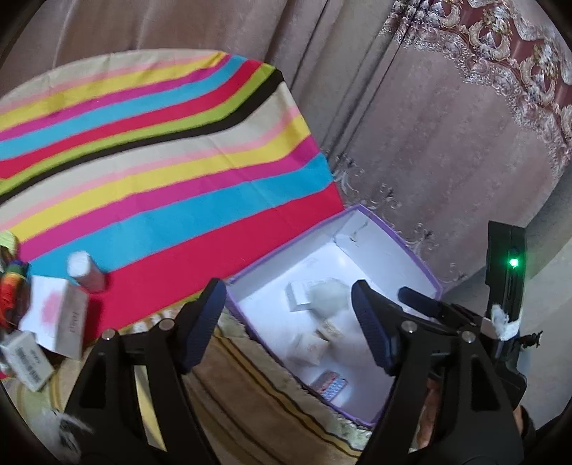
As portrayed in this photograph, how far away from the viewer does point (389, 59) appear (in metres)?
0.659

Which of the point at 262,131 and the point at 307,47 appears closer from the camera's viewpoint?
the point at 262,131

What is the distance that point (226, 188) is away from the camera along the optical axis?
322mm

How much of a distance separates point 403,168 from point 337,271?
697 mm

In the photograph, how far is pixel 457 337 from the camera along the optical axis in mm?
57

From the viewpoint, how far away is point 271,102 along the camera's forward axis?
41.3cm

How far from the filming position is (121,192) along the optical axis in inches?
9.59

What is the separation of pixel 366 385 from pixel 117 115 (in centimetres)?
72.1

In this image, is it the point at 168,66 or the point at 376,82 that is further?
the point at 376,82

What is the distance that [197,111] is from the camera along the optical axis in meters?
0.437

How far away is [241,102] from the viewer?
438mm

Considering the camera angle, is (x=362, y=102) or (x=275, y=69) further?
(x=362, y=102)

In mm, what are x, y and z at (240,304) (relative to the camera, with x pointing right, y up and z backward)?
(-73, -121, -313)

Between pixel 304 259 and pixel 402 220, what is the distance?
28.78 inches

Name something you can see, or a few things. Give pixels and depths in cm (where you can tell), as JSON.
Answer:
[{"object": "striped cloth", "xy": [161, 186], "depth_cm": 27.9}, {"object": "small white carton", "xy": [311, 347], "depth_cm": 26.3}, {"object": "small white-capped bottle", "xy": [85, 271]}, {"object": "barcoded carton", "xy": [25, 357]}]

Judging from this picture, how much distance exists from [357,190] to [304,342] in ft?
3.025

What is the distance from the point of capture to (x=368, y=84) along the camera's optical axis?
773 mm

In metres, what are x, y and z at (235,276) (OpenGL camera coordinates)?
(-0.057, -0.056, -0.226)
